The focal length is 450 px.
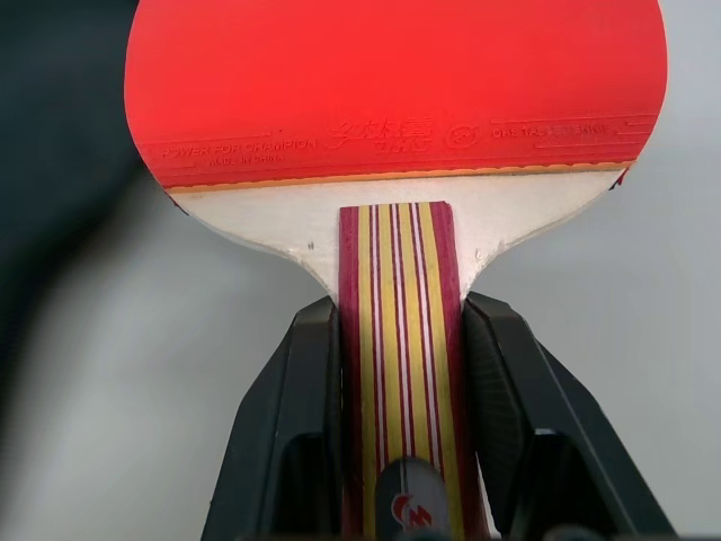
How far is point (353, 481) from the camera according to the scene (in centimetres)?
7.4

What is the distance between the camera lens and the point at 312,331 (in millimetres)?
74

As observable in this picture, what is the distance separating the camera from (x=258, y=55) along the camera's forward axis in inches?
4.39

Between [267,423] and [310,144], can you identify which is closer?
[267,423]

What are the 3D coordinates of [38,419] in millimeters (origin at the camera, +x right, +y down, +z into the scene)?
(-98, 46, 136)

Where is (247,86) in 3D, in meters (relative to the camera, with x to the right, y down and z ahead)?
(-0.027, -0.046, 0.110)

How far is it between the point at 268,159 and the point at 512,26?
0.225ft

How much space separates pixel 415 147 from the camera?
0.10m

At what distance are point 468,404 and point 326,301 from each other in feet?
0.11

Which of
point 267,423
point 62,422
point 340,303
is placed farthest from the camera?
point 62,422

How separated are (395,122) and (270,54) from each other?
3.7cm

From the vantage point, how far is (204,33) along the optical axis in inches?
4.43

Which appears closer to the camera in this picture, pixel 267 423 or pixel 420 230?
pixel 267 423

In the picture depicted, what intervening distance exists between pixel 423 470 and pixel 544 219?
0.06m

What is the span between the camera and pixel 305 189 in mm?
105

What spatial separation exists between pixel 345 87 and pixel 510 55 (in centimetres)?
4.1

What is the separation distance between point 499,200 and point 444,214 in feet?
0.05

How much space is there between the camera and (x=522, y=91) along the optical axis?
106 millimetres

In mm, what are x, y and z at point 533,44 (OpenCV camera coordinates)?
(44, -56, 108)

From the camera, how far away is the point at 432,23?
0.11 metres

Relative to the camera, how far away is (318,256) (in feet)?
0.32

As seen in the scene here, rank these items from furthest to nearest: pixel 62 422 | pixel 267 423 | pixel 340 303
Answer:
pixel 62 422, pixel 340 303, pixel 267 423
